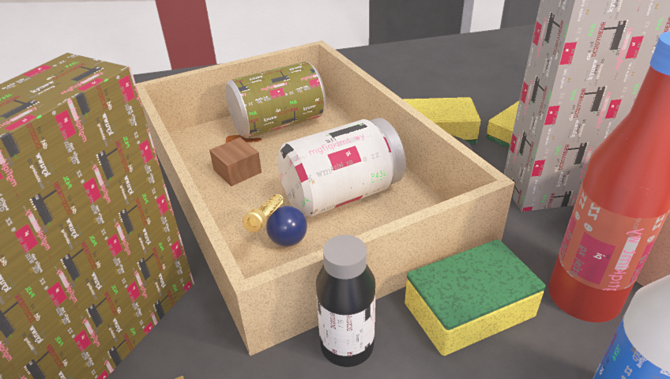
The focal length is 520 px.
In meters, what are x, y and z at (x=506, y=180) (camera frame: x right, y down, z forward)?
(0.153, -0.008, 0.463)

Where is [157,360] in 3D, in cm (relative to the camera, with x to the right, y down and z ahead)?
(-14.2, 13.7, 41.5)

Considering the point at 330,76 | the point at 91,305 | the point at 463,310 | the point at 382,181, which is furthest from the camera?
the point at 330,76

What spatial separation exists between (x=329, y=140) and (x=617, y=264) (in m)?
0.270

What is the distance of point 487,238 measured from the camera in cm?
49.0

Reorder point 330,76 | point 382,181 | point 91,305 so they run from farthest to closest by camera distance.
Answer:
1. point 330,76
2. point 382,181
3. point 91,305

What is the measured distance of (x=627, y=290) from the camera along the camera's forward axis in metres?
0.412

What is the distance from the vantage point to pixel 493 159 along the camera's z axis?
61.8 cm

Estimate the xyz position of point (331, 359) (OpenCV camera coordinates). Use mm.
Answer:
(-3, 133, 406)

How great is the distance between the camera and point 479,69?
0.808 m

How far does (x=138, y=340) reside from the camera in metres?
0.427

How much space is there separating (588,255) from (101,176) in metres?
0.358

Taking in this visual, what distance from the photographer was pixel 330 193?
0.503 meters

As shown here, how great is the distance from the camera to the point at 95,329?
1.245 feet

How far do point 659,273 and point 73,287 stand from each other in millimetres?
461

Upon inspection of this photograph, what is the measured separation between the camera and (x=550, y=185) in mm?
525

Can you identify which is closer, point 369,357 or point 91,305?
point 91,305

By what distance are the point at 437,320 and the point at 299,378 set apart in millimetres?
115

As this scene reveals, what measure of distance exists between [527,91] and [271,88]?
0.955 feet

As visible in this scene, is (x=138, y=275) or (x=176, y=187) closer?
(x=138, y=275)

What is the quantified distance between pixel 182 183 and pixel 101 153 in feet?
0.441

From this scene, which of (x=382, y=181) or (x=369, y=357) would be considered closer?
(x=369, y=357)

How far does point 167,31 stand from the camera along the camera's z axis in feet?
5.880
